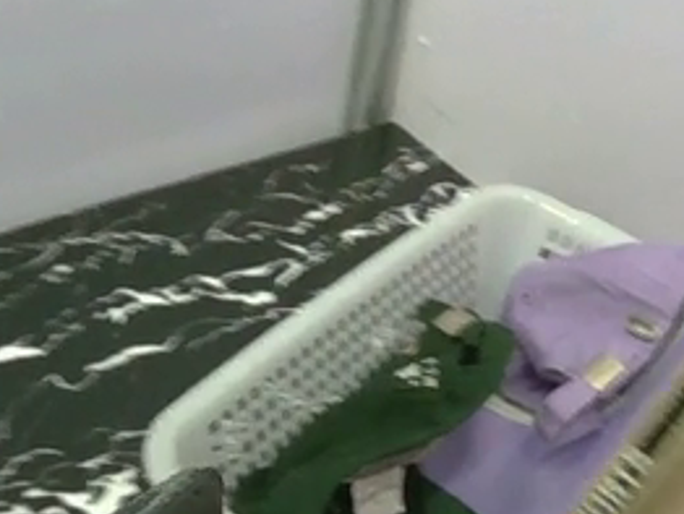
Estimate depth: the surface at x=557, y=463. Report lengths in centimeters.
That's 55.7 cm.

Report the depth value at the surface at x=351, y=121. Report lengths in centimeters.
The depth is 91.3 cm.

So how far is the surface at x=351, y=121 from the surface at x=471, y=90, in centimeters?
Roughly 12.2 cm.

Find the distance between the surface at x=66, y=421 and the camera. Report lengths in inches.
I'd estimate 24.0 in.

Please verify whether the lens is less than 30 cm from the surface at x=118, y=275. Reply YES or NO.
NO.

